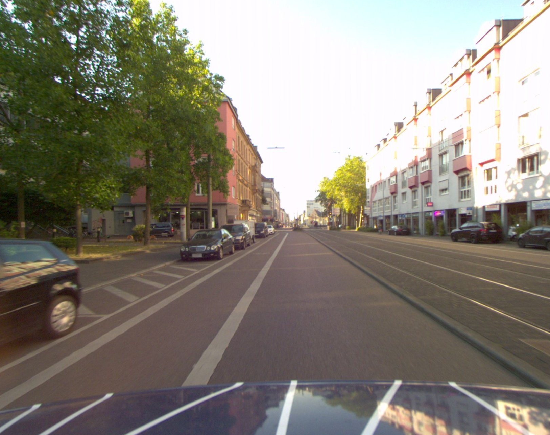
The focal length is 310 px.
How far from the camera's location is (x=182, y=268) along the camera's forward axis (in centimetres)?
1263

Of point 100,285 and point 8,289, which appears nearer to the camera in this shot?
point 8,289

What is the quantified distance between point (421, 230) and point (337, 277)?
119 ft

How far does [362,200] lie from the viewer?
75.8m

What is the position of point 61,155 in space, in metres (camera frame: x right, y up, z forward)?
(-7.57, 2.20, 11.61)

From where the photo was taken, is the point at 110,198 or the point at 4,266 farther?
the point at 110,198

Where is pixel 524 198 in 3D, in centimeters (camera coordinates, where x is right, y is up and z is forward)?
(1913, 149, 2244)

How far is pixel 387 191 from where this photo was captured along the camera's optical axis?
54992 millimetres

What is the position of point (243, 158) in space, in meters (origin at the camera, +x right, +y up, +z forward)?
(-4.65, 8.95, 47.65)

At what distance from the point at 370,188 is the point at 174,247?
54.3 meters

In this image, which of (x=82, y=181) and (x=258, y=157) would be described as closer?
(x=82, y=181)

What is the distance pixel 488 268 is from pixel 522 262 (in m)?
2.19

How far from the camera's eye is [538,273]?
779 centimetres

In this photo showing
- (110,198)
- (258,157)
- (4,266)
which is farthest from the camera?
(258,157)

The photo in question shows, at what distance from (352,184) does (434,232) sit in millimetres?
43232

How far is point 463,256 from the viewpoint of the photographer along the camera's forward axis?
1164 centimetres

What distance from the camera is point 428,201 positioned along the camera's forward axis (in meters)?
36.2

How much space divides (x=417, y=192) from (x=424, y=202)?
84.8 inches

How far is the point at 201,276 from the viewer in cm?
1032

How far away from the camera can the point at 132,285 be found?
9211 millimetres

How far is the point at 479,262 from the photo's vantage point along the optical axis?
995 centimetres

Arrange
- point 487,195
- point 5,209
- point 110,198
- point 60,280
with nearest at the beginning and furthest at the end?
point 60,280 < point 110,198 < point 5,209 < point 487,195

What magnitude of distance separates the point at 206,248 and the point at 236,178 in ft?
92.3
